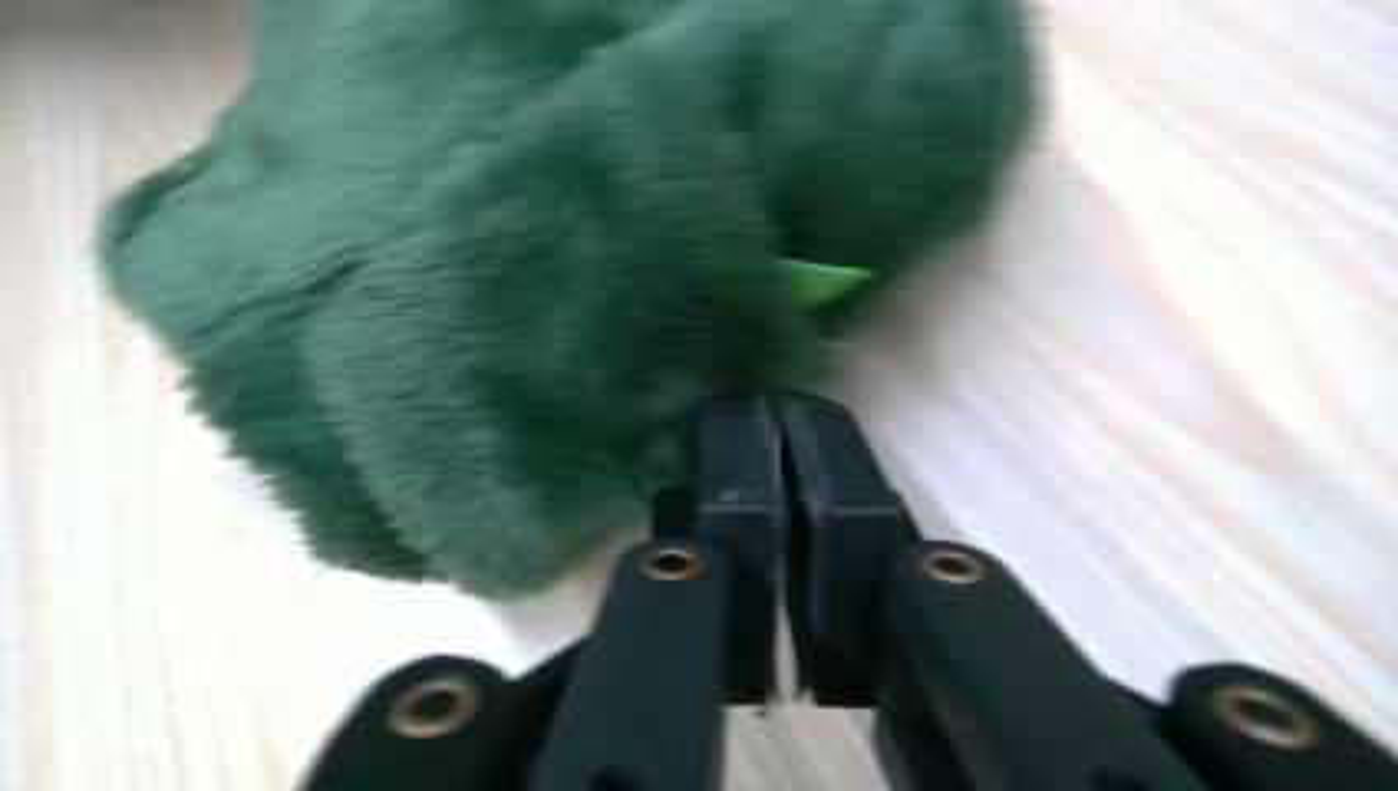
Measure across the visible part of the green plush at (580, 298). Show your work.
Actual size: about 12.0 cm
Opposite edges: (120, 298), (865, 298)
Size in the image = 865 - 120 = 745 px
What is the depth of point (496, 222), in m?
0.089
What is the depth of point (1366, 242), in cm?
13.7
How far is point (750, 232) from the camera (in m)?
0.091
